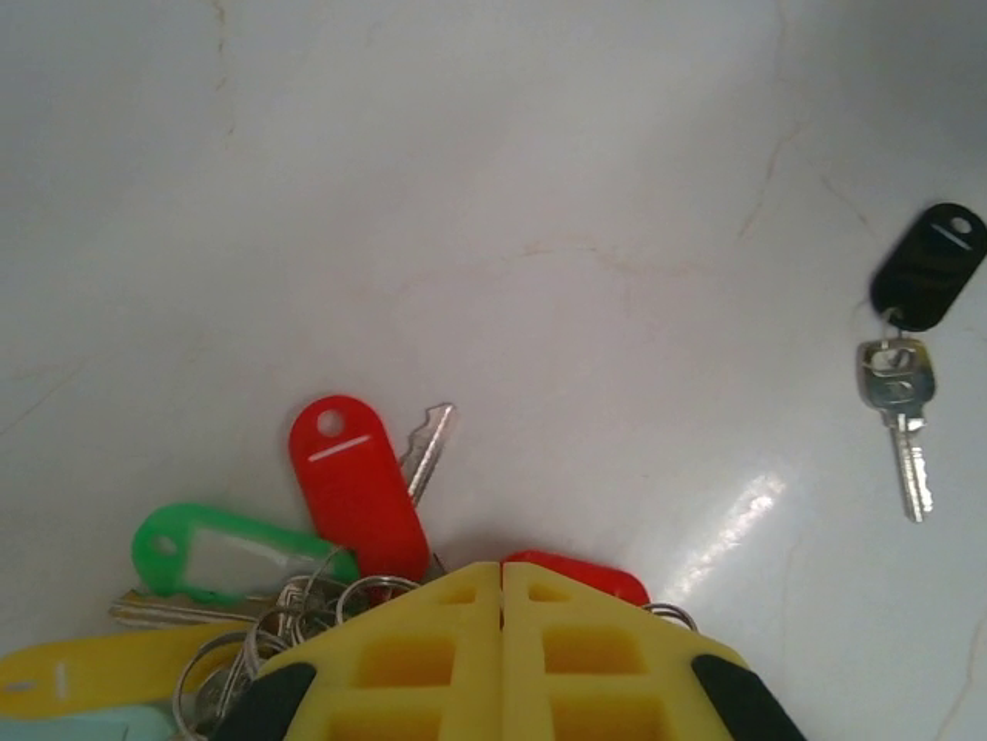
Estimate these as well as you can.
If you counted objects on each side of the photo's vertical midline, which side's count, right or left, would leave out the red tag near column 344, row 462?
right

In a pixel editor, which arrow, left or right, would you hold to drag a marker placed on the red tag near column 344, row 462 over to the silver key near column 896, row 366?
right

